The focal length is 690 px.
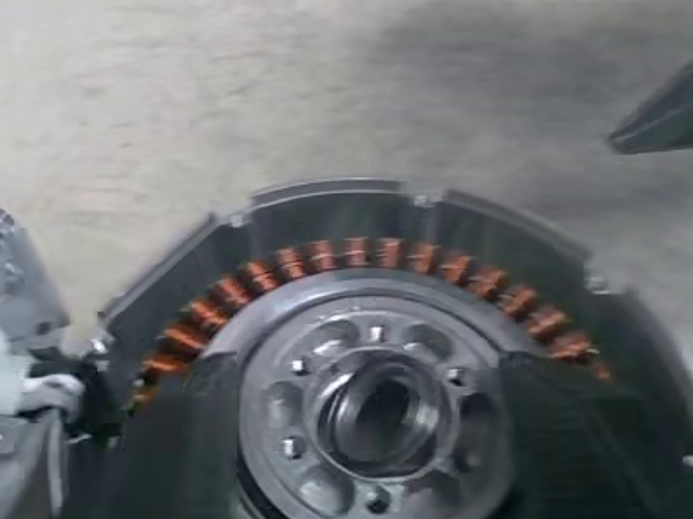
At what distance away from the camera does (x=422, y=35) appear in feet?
0.71

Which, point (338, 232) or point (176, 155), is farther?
point (176, 155)

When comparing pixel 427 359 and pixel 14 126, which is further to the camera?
pixel 14 126

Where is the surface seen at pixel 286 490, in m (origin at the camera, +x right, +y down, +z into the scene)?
(-0.009, 0.033, 0.096)

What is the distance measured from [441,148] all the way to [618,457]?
0.395ft

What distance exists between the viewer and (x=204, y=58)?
0.21 meters

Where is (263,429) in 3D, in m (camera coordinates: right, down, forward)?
(-0.012, 0.026, 0.102)

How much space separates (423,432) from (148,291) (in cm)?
5.4

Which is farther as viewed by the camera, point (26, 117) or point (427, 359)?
point (26, 117)

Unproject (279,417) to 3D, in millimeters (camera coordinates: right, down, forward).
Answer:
(-10, 24, 104)

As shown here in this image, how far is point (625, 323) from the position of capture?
4.83 inches

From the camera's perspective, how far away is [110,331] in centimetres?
11.2

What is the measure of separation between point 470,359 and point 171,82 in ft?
0.45

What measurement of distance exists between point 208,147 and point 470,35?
0.09 m

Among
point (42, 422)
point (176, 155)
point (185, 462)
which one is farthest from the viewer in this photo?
point (176, 155)

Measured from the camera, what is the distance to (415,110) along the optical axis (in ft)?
0.63

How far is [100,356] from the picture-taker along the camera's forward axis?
10.5 centimetres

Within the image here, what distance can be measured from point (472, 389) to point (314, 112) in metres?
0.11

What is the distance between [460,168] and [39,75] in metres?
0.13

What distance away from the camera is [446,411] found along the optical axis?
0.10 meters

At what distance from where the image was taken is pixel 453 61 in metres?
0.21

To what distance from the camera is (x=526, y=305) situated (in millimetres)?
118

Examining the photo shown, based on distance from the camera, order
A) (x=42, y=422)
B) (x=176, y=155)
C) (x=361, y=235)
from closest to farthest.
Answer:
(x=42, y=422) → (x=361, y=235) → (x=176, y=155)
